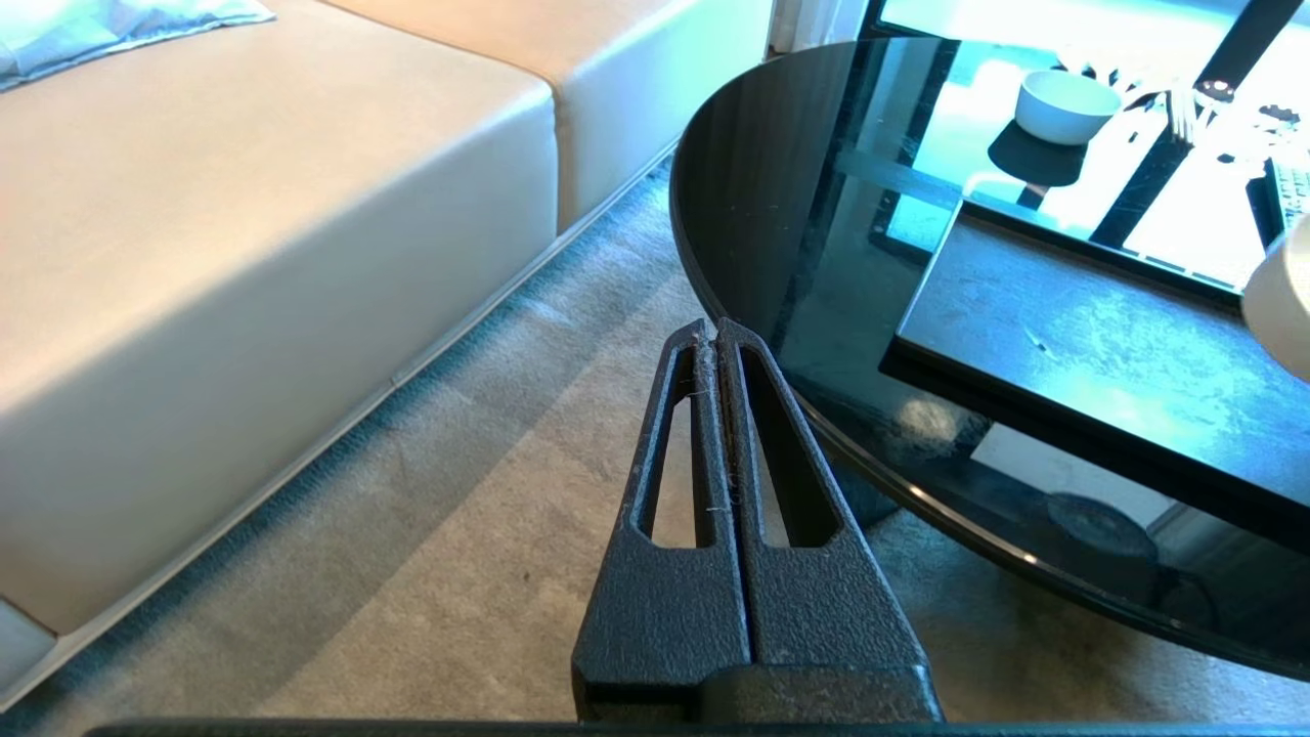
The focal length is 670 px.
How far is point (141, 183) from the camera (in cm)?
63.2
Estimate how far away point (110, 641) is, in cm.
75.6
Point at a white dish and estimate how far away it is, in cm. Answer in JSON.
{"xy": [1066, 105], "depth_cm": 82.2}
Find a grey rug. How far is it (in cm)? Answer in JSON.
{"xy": [384, 602], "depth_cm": 80.6}
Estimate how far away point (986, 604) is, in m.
0.858
